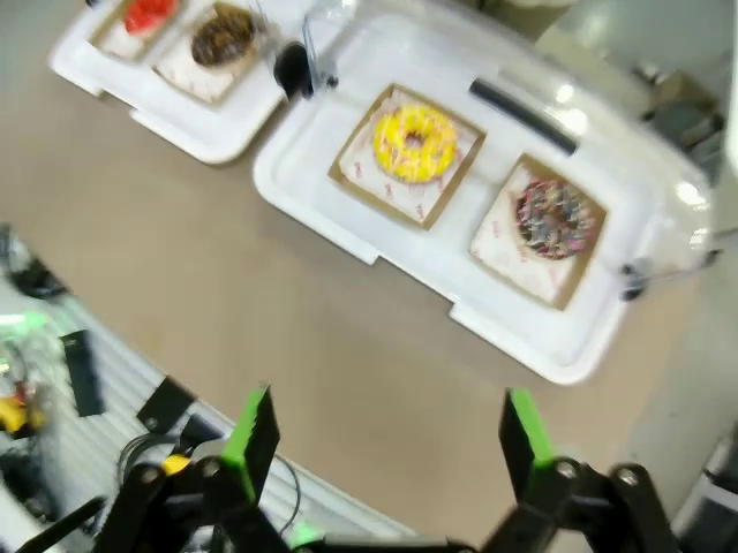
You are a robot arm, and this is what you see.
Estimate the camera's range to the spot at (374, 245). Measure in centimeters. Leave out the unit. 46.3
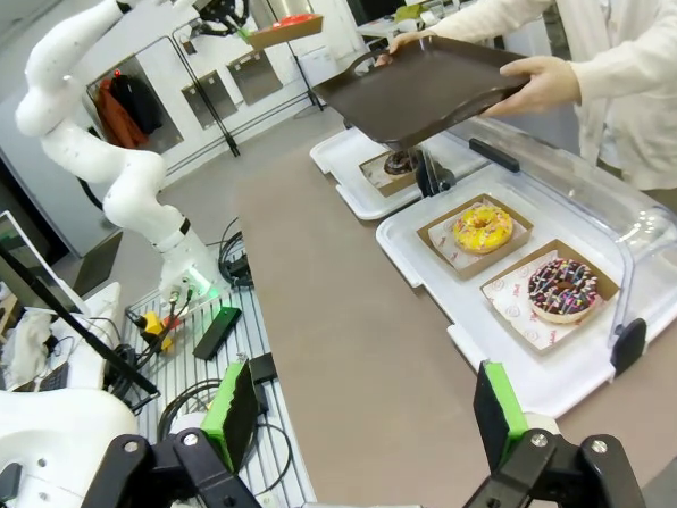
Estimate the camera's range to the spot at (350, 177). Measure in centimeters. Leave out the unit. 94.7
